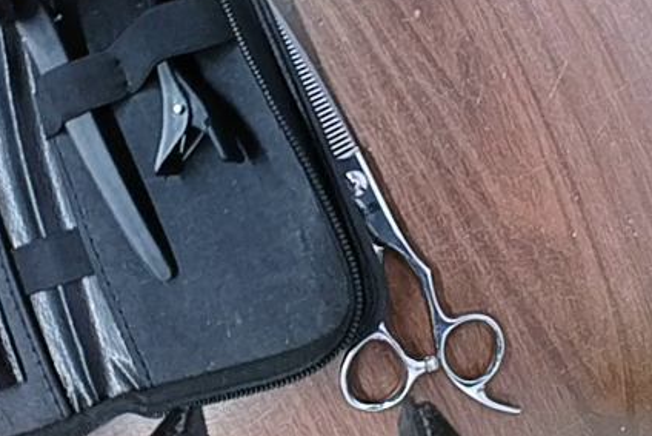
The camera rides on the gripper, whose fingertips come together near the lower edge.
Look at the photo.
**From the wrist camera view, how far is the black zip case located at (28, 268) from the fingertips? Roughly is fine.**
about 5 in

